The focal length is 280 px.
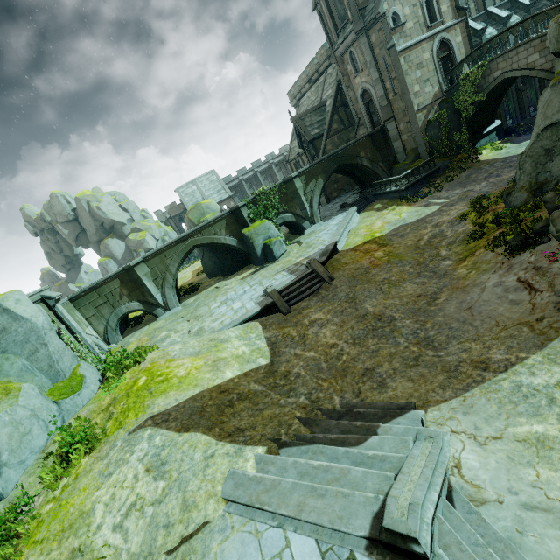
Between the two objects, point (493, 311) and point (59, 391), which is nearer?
point (493, 311)

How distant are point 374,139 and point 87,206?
4723 cm

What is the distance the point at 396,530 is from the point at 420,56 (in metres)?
30.2

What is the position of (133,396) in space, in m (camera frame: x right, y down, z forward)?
(-5.46, 4.35, 10.44)

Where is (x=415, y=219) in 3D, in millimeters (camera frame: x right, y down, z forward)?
(9204, -4140, 19062)

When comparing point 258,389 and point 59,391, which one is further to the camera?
point 59,391

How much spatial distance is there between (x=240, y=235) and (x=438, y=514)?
21.3m

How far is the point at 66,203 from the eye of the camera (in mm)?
49688

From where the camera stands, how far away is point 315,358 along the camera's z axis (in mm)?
10570

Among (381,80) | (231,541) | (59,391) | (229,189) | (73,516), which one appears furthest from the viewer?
(229,189)

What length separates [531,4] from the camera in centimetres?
2609

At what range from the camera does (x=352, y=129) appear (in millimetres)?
32844

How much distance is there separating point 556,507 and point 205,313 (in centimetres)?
1705

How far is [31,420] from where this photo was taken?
392 inches

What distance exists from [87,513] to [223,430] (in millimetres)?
3672

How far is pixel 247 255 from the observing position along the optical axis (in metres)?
24.0

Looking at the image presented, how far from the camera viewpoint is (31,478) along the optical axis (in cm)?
886

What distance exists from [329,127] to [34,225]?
6175cm

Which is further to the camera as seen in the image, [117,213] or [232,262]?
[117,213]

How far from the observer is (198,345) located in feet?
44.8

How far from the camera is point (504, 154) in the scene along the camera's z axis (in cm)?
2147

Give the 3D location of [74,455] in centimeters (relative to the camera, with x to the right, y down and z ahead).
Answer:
(-646, 553, 882)

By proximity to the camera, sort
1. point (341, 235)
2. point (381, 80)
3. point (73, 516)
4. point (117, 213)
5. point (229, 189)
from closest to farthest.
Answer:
point (73, 516) → point (341, 235) → point (381, 80) → point (117, 213) → point (229, 189)
